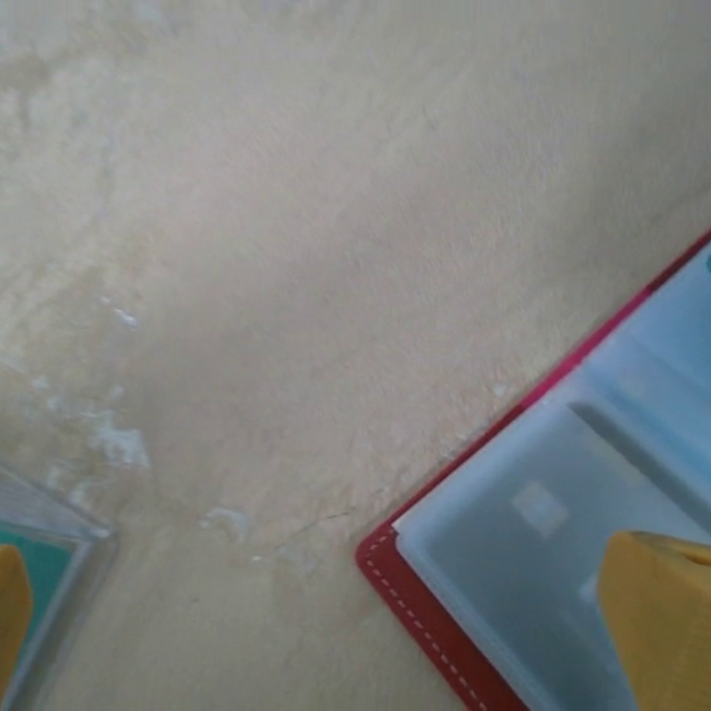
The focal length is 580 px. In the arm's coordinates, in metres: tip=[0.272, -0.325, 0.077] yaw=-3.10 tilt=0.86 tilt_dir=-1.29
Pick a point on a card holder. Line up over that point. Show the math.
Card holder: pixel (605, 489)
Going straight down, the gripper lands at: (367, 567)
Offset right in the image ≈ 0.056 m
Offset up in the image ≈ 0.016 m
Image right, in the arm's axes = (cos(yaw), sin(yaw)) = (cos(-3.10), sin(-3.10)) = (-0.999, -0.042)
Image up, in the arm's axes = (-sin(yaw), cos(yaw)) = (0.042, -0.999)
Move = offset right × image right + offset up × image up = 0.056 × (-0.999, -0.042) + 0.016 × (0.042, -0.999) = (-0.055, -0.018) m
Goal = tip + move = (0.272, -0.325) + (-0.055, -0.018) = (0.217, -0.343) m
Length of the move = √((-0.055)² + (-0.018)²) = 0.058 m
Lined up to begin with (within 0.02 m)? 0.058 ≥ 0.02, so no
